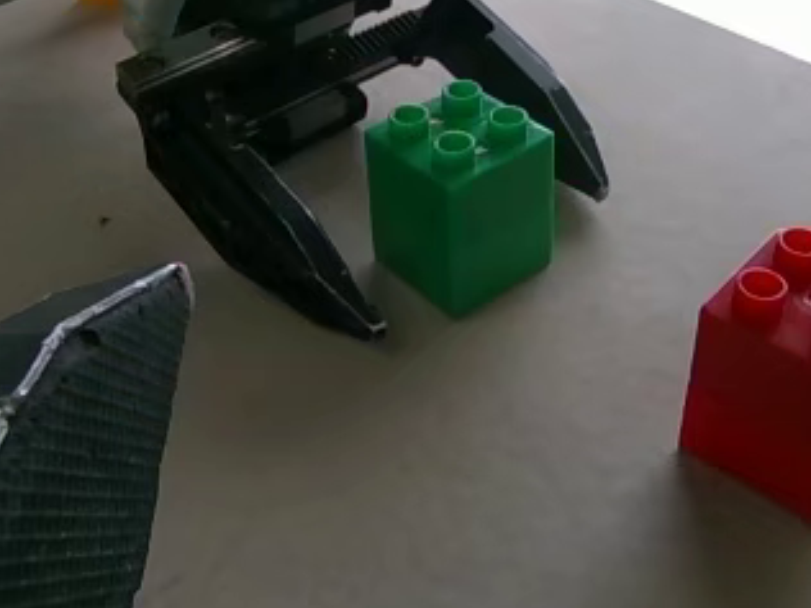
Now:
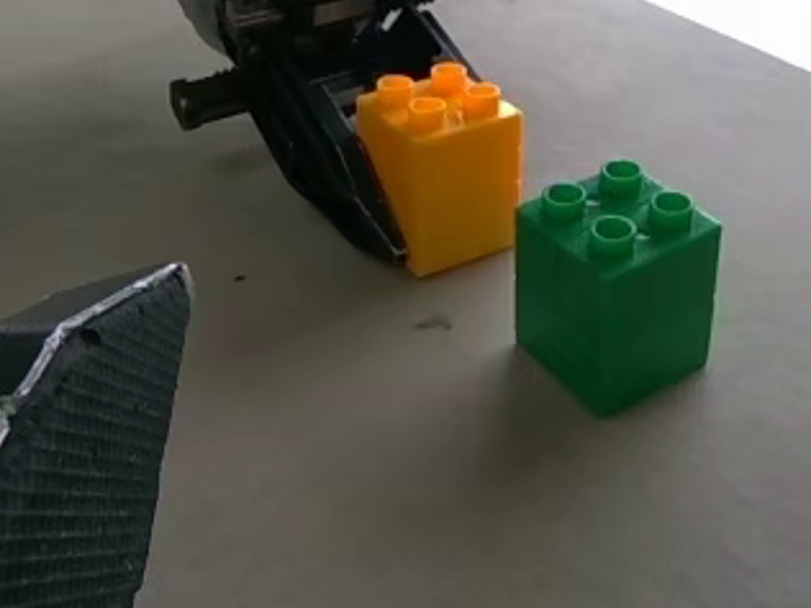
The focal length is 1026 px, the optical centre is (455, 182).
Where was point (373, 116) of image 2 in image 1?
moved
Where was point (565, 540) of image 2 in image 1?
[427, 428]
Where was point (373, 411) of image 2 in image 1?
[242, 332]
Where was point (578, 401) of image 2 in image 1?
[435, 307]
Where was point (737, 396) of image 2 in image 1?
[579, 291]
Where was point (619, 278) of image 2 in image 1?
[463, 188]
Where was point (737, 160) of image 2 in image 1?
[576, 80]
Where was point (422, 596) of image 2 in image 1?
[297, 490]
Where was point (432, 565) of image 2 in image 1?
[305, 462]
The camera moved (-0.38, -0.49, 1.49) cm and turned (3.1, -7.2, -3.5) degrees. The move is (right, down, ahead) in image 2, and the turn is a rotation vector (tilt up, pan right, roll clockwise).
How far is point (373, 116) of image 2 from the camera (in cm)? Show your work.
In image 1: it moved, so can't triangulate
Estimated depth ≈ 25.4 cm
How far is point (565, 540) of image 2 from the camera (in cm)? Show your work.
In image 1: (427, 428)
Lens distortion: small
Corrected for the turn = (427, 428) rotated by (-3.1, 7.2, 3.5) degrees = (540, 490)
Parallax in y = 490 − 540 = -50 px
Pixels from centre = 490 − 182 = 308 px
Depth = (focal length × move down − pixels from centre × move ahead) ÷ parallax = (1026 × (-0.49) − 308 × 1.49) ÷ (-50) = (-502.74 − 458.92) ÷ (-50) = -961.66 ÷ (-50) = 19.2 cm
